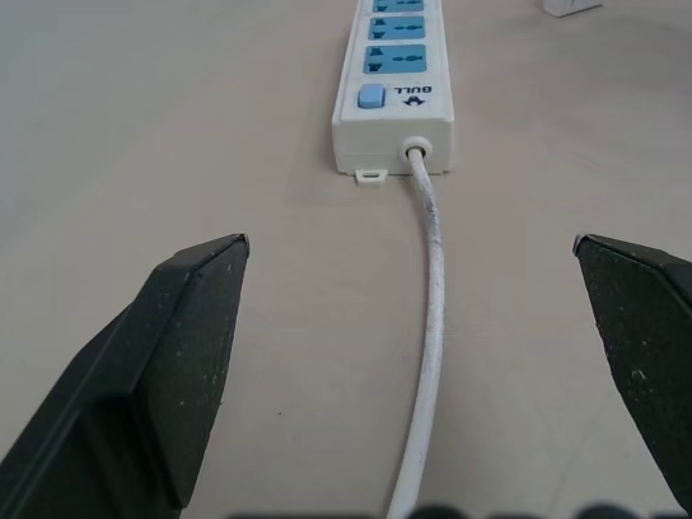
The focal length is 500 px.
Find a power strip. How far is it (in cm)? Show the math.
Position in the image: (394, 99)
Edge pixels: (340, 87), (449, 84)
Size in pixels = √((449 - 340)² + (87 - 84)²) = 109 px
Real size ≈ 5.4 cm
Distance = focal length × real size / size in pixels = 500 × 5.4 / 109 = 24.8 cm
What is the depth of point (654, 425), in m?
0.076
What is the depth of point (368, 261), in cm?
21.2
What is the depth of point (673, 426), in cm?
7.1
